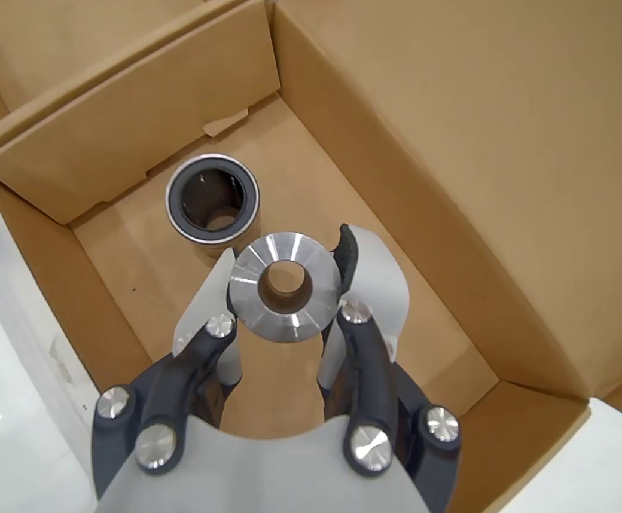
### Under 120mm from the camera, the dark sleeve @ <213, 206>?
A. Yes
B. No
B. No

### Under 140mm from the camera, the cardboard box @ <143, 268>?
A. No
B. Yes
A. No

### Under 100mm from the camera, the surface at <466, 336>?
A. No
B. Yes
A. No

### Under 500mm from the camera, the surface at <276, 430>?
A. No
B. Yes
B. Yes

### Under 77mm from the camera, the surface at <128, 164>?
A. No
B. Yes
A. No

